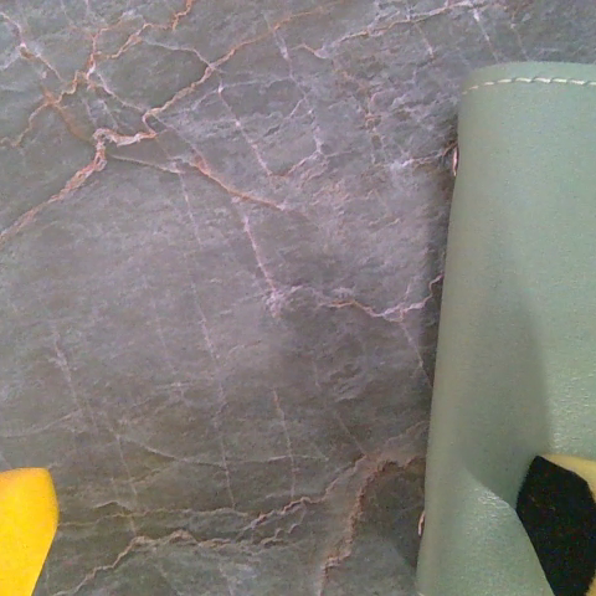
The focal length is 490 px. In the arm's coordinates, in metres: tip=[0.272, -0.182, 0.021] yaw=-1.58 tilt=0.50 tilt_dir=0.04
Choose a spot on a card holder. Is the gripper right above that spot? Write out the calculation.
Card holder: pixel (570, 284)
Spot straight below the gripper: (292, 461)
Gap right in the picture ≈ 0.053 m
Gap up in the picture ≈ 0.036 m
Picture right, in the arm's axes = (cos(yaw), sin(yaw)) = (cos(-1.58), sin(-1.58)) = (-0.009, -1.000)
Picture up, in the arm's axes = (-sin(yaw), cos(yaw)) = (1.000, -0.009)
Move = gap right × picture right + gap up × picture up = 0.053 × (-0.009, -1.000) + 0.036 × (1.000, -0.009) = (0.036, -0.053) m
New position = tip + move = (0.272, -0.182) + (0.036, -0.053) = (0.308, -0.235) m
Length of the move = √(0.036² + (-0.053)²) = 0.064 m
Lined up (within 0.02 m)? 0.064 ≥ 0.02, so no
